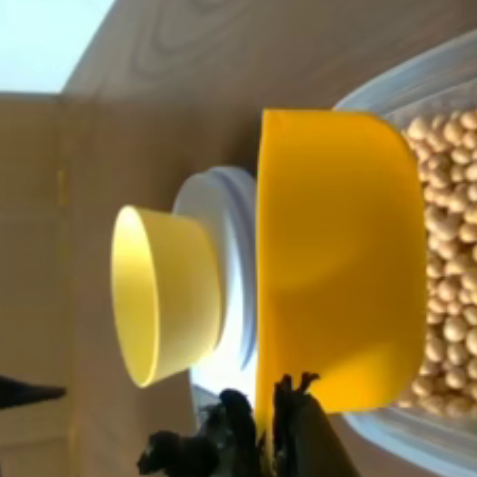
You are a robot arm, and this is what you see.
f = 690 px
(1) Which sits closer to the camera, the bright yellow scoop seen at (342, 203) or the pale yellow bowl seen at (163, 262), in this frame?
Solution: the bright yellow scoop
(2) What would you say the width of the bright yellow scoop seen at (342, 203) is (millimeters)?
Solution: approximately 30 millimeters
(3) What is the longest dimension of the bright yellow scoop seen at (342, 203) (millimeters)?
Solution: approximately 55 millimeters
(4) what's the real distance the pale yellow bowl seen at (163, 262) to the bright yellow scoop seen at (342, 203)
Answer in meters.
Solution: approximately 0.302 meters
